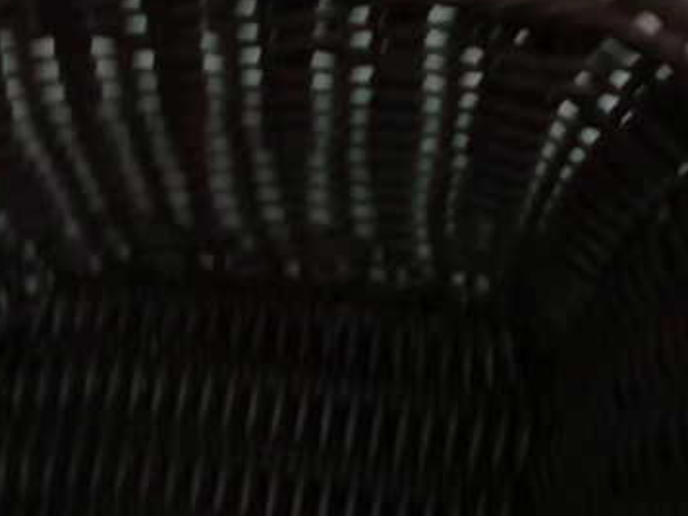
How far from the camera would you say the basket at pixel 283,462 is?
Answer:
285 mm.
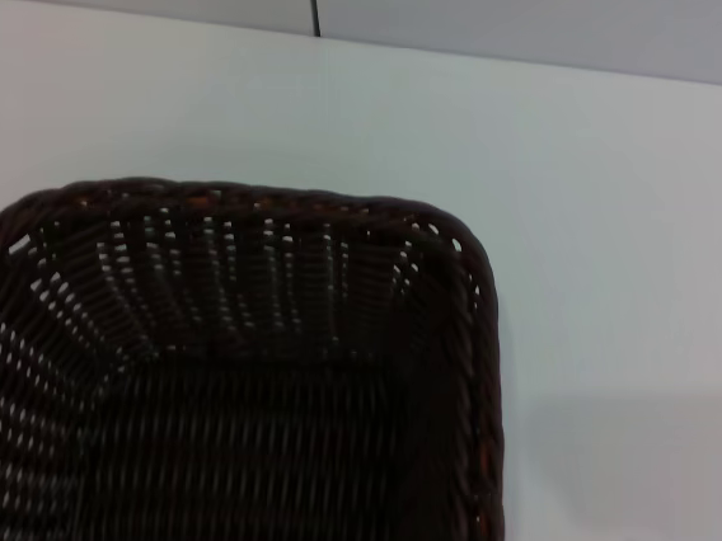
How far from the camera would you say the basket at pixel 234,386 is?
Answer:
368 mm.
